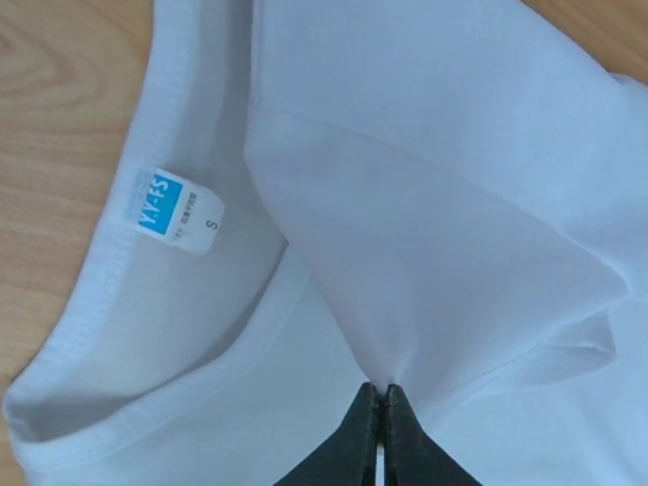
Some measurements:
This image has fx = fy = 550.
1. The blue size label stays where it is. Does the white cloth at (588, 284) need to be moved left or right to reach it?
left
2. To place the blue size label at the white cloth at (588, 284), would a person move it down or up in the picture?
down
